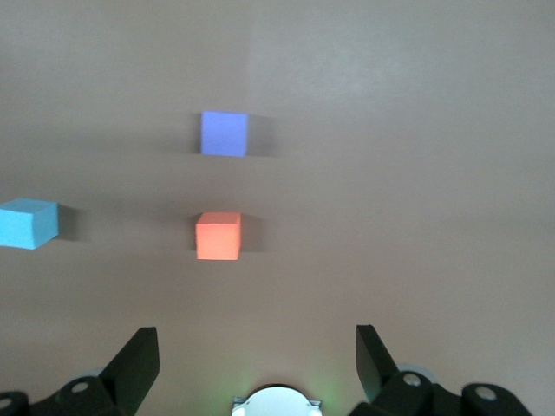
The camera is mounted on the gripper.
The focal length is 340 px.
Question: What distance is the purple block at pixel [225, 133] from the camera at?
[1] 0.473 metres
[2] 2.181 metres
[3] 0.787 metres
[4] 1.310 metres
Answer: [1]

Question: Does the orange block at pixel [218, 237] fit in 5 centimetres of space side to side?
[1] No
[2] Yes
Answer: [1]

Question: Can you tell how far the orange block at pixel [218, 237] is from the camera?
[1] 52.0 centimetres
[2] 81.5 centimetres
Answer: [1]

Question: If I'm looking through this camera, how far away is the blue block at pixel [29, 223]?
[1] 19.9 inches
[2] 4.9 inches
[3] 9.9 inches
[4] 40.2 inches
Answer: [1]

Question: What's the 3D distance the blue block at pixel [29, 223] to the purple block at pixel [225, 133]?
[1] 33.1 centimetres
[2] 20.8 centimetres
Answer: [1]

